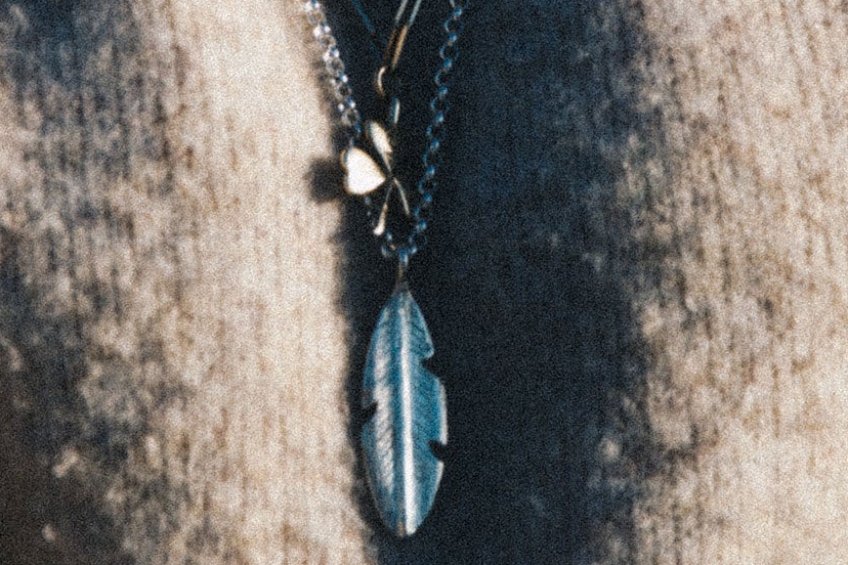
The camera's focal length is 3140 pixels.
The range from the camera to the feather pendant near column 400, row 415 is 0.66 m.
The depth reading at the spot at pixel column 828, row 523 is 0.66 m.
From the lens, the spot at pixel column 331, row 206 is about 0.67 m away.
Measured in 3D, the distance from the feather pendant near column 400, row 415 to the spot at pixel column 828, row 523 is 0.09 m.
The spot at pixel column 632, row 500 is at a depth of 0.65 m.
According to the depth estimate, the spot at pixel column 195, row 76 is 0.66 m from the camera.
